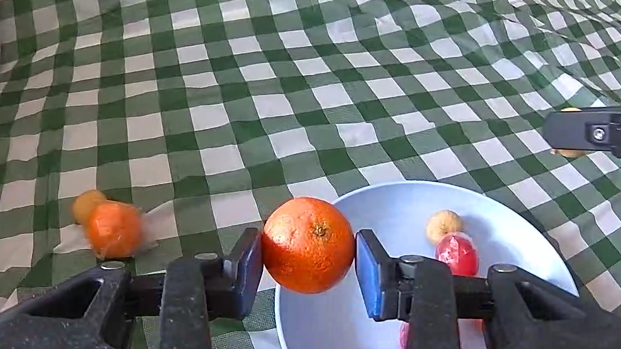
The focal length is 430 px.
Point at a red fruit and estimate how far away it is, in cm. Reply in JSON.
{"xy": [454, 249], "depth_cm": 25.4}
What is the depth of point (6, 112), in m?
0.350
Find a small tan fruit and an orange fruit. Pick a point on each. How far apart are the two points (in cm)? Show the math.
Small tan fruit: at (445, 220), depth ≈ 27.9 cm
Orange fruit: at (308, 241), depth ≈ 14.1 cm
Difference in the image plane ≈ 9.5 cm
Depth difference = 27.9 - 14.1 = 13.8 cm
Distance = √(difference in the image plane² + depth difference²) = √(9.5² + 13.8²) = 16.8 cm
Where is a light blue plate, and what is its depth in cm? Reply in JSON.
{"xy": [330, 324], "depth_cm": 23.5}
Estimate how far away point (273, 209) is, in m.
0.311
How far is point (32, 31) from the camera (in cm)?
44.8
